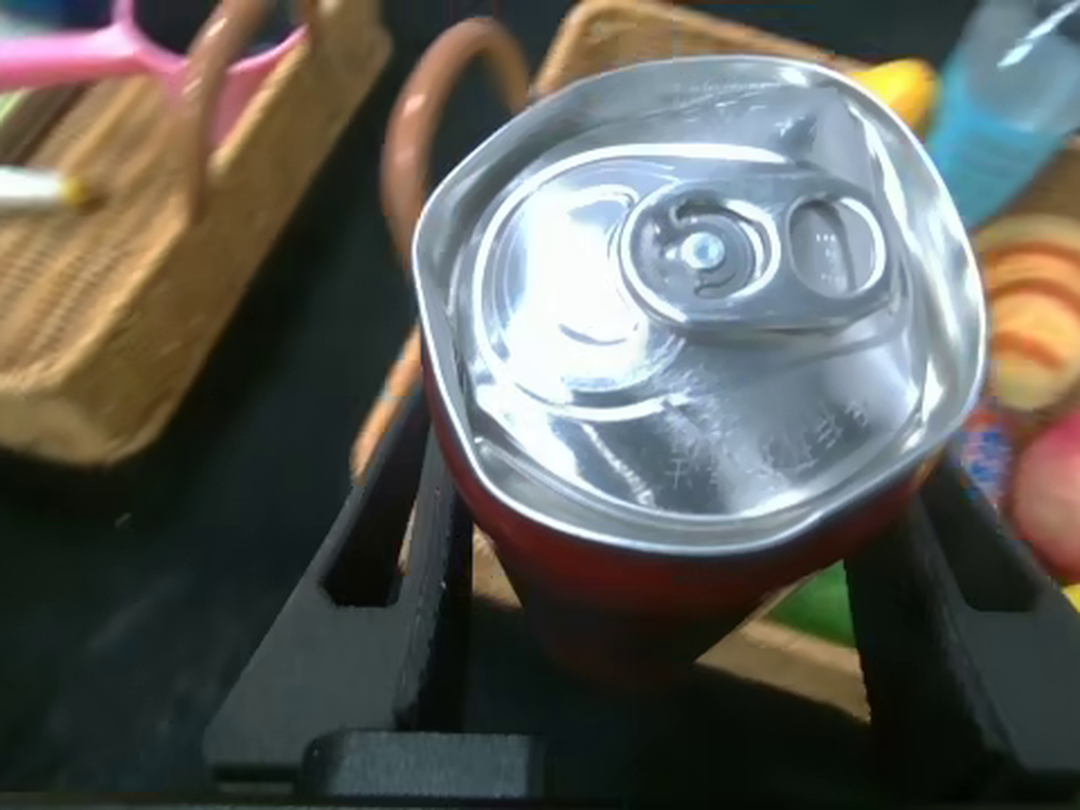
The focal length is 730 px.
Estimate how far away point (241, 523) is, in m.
0.30
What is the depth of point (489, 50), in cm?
29.3
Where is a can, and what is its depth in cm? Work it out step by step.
Pixel: (698, 280)
Edges: (435, 421), (926, 160)
Size in pixels = √((926 - 435)² + (421 - 160)²) = 556 px
True size ≈ 7.0 cm
Depth = focal length · true size / size in pixels = 730 · 7.0 / 556 = 9.2 cm
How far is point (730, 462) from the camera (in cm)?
8.0
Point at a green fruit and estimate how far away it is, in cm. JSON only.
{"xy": [813, 610], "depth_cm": 25.5}
